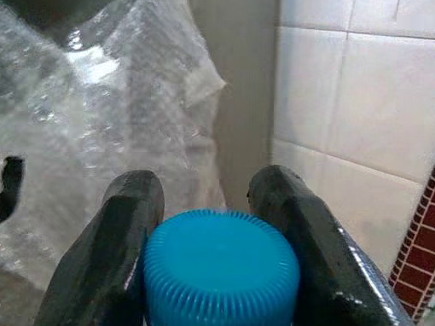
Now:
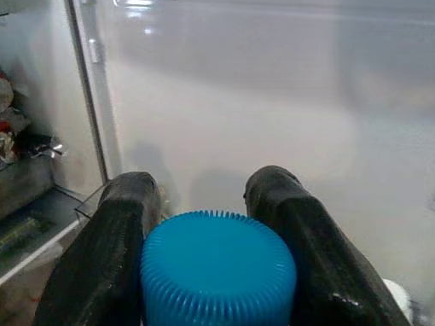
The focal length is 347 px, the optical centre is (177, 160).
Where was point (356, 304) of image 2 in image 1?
on the gripper
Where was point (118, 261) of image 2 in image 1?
on the gripper
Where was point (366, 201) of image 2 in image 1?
out of view
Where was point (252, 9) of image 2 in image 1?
out of view
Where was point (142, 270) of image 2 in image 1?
on the gripper
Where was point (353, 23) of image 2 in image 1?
out of view
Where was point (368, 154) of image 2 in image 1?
out of view
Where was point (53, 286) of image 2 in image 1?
on the gripper
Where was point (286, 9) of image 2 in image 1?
out of view
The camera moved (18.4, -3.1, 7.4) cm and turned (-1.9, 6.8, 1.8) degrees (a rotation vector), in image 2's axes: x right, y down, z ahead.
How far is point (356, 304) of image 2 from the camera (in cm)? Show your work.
In image 1: it moves with the camera, so can't triangulate
Estimated depth ≈ 5.5 cm
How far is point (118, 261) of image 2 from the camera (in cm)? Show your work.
In image 1: it moves with the camera, so can't triangulate
Estimated depth ≈ 6.0 cm
